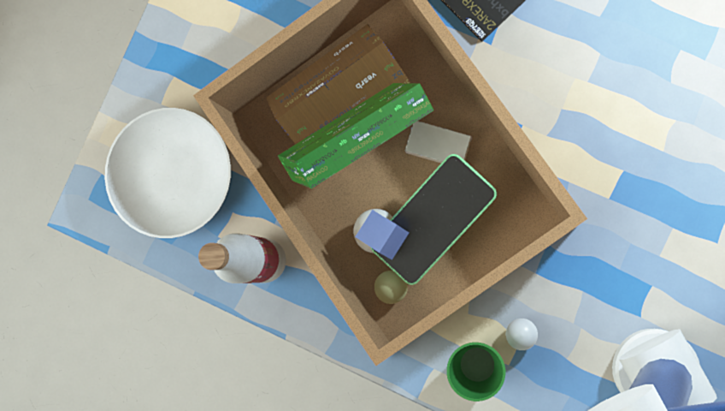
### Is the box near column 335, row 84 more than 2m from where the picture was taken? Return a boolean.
false

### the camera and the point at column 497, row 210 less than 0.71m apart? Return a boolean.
false

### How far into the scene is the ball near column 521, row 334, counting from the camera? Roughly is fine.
approximately 1.1m

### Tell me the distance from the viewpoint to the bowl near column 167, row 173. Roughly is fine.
approximately 1.3m

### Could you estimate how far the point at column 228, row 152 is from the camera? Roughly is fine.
approximately 1.3m

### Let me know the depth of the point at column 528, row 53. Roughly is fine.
approximately 1.2m

